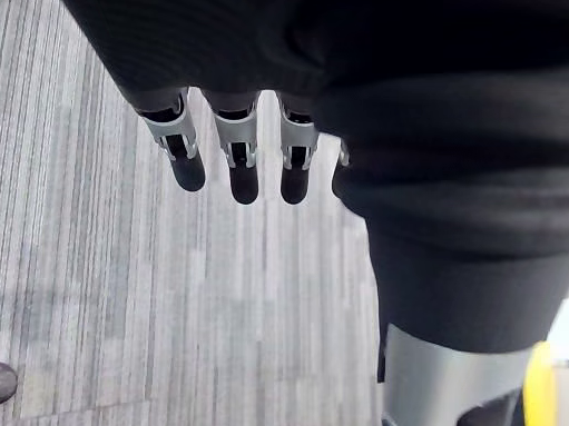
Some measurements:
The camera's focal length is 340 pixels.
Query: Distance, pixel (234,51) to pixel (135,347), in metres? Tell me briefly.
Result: Looks like 0.651 m.
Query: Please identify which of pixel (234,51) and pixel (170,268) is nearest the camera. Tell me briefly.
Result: Pixel (234,51) is closer to the camera.
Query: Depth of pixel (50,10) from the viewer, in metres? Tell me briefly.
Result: Its depth is about 0.645 m.
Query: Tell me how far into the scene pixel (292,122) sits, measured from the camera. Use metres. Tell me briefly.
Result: Pixel (292,122) sits about 0.146 m away.
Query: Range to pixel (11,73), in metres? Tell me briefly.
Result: Depth: 0.589 m.
